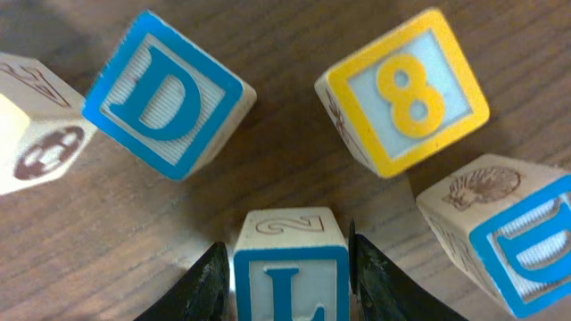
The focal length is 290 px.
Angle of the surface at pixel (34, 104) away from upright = 3°
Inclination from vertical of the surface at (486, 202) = 0°
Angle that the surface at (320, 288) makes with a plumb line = 89°
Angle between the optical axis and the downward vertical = 9°
